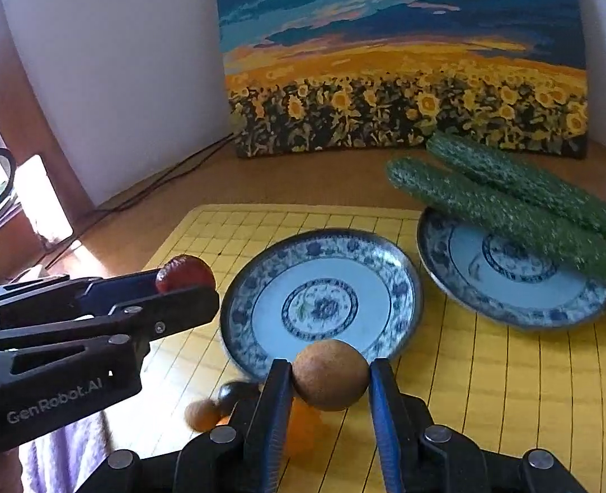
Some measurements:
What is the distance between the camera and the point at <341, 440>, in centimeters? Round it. Roughly 18 cm from the viewpoint.
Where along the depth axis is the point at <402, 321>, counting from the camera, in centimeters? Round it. It's roughly 22 cm from the lens.
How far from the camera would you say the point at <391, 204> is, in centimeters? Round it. Depth: 33 cm.
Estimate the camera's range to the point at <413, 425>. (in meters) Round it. 0.07 m, roughly.
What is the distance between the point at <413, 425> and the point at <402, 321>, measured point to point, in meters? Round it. Somewhere around 0.15 m.
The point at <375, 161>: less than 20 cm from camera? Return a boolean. False
